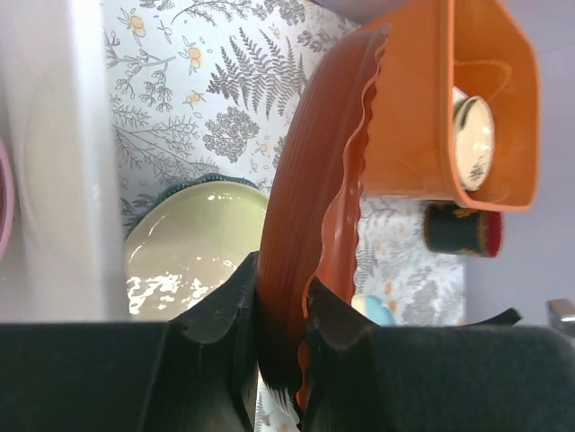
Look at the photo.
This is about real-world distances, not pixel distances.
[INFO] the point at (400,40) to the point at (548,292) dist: 66.2 centimetres
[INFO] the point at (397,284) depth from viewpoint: 62.1 centimetres
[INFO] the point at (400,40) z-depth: 40.6 centimetres
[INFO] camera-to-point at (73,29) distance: 13.0 centimetres
